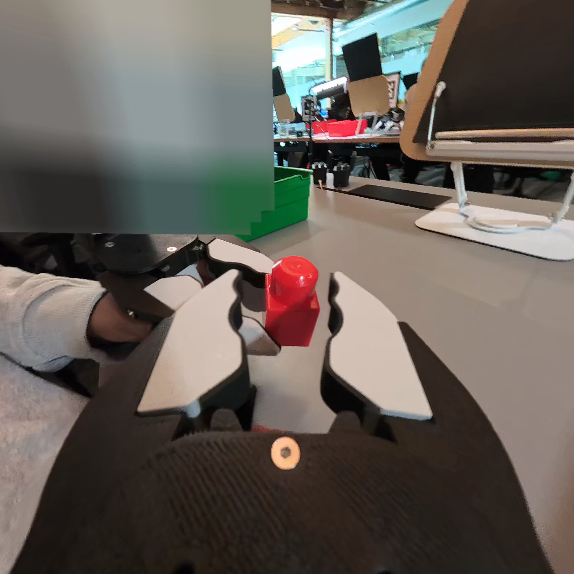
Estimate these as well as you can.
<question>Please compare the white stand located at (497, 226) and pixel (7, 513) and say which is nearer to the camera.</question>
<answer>pixel (7, 513)</answer>
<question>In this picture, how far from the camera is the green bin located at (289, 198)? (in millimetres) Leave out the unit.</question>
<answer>502</answer>
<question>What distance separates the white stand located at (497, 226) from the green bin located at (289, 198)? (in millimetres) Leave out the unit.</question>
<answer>375</answer>
